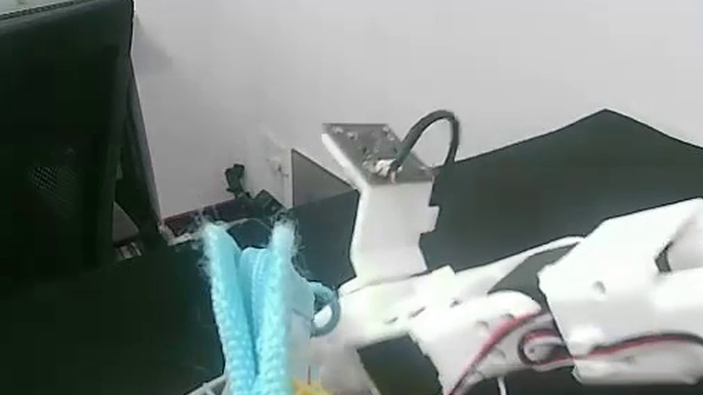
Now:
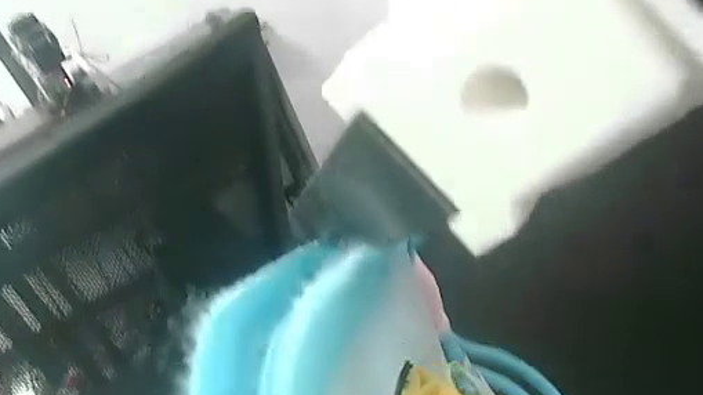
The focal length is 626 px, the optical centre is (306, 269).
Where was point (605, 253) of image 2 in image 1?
hidden
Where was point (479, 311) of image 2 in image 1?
hidden
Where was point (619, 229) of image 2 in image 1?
hidden
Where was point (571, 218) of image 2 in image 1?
hidden
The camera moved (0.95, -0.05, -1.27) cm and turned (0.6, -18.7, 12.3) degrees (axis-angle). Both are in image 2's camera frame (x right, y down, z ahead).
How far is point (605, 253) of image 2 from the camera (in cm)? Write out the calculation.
Match in image 1: hidden, so can't triangulate
Estimated depth ≈ 44.2 cm
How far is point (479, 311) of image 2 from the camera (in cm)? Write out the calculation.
Match in image 1: hidden, so can't triangulate
Estimated depth ≈ 44.9 cm
